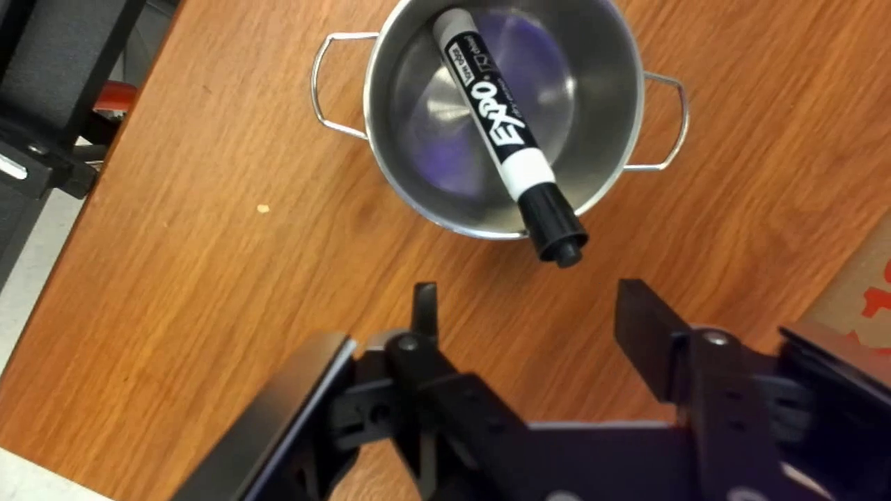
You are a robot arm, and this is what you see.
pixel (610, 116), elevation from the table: 50 mm
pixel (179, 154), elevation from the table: 0 mm
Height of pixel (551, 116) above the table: 15 mm
